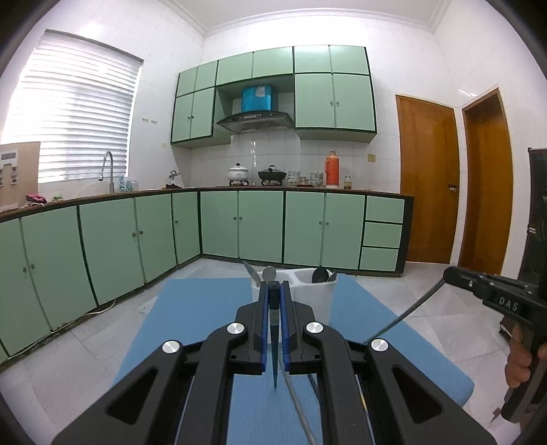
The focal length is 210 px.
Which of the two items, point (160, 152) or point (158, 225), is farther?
point (160, 152)

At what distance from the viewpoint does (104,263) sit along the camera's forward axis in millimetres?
1056

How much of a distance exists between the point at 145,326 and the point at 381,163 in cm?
242.3

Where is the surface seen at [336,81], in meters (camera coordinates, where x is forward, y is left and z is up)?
(1.574, -0.607, 1.459)

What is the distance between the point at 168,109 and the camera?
2035 mm

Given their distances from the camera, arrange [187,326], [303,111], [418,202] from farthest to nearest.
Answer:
[418,202], [303,111], [187,326]

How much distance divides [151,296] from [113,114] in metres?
1.735

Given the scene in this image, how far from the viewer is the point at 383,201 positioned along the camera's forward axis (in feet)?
5.346

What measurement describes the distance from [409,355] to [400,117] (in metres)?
2.511

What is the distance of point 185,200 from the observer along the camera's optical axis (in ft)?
6.285

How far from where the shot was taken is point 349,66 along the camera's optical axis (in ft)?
4.877

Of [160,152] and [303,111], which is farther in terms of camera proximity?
[160,152]

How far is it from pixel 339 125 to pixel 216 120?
133.7 centimetres

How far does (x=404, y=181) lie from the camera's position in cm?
198.7

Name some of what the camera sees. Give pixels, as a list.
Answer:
- thin grey utensil [420, 301]
- thin dark-blue utensil [274, 342]
- knife blade [251, 271]

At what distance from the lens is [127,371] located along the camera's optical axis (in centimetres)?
22.0

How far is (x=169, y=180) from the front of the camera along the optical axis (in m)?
2.268

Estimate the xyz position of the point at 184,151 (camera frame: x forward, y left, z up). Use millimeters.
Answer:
(2485, 1206, 1098)
